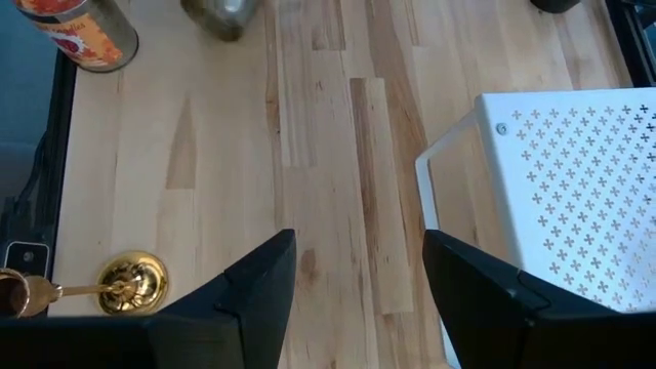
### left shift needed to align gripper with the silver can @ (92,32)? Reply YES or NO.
YES

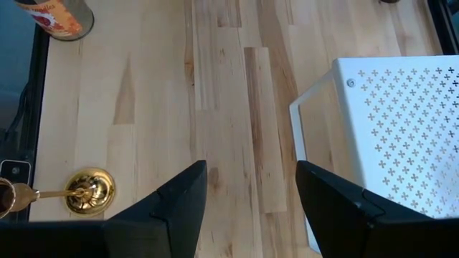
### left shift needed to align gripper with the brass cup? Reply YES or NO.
YES

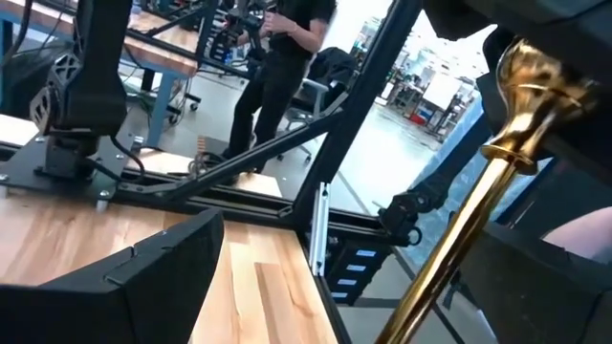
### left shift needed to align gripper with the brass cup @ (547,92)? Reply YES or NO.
NO

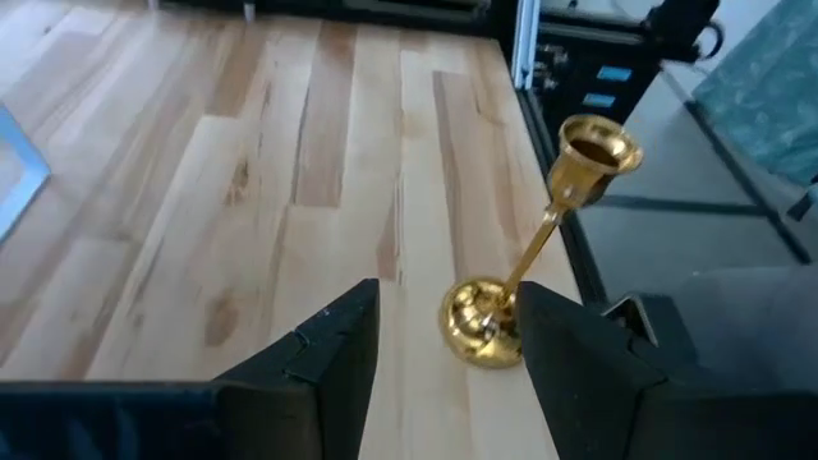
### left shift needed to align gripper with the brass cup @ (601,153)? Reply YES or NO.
NO

